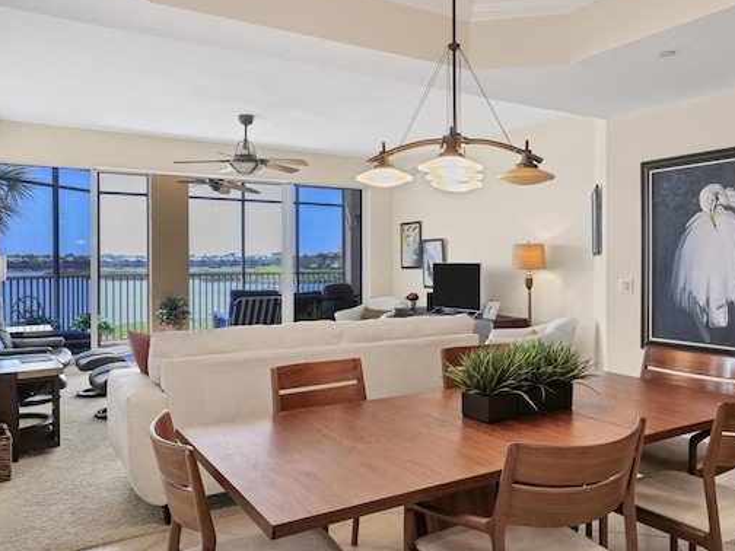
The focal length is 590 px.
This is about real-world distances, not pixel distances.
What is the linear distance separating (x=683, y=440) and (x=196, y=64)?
160 inches

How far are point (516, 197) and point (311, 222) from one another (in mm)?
3474

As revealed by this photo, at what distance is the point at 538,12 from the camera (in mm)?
3265

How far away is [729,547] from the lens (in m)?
2.63

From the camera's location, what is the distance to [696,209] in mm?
3839

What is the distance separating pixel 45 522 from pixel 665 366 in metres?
3.19

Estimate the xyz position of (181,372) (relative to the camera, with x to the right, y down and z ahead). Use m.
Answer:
(-0.93, 0.49, 3.08)

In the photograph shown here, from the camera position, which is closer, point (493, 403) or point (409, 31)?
point (493, 403)

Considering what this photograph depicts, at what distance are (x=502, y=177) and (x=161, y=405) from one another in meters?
2.05

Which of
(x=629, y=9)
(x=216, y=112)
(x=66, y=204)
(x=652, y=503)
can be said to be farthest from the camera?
(x=66, y=204)

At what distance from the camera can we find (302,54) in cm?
326

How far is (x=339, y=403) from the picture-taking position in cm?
263

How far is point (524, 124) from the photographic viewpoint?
6.26m

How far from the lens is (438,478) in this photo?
159 cm

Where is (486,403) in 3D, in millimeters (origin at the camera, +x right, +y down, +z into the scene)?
(424, 454, 2097)

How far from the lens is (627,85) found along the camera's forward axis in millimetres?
3576

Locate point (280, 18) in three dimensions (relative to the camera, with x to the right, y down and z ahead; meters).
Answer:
(-0.42, -1.26, 2.92)

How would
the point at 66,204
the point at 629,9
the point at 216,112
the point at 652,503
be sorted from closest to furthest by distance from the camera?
the point at 652,503 → the point at 629,9 → the point at 216,112 → the point at 66,204

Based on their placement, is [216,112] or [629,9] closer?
[629,9]

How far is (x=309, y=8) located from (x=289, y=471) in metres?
2.30

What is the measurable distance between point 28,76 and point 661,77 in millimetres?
4700

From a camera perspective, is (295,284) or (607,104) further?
(295,284)

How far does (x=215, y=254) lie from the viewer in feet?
29.6
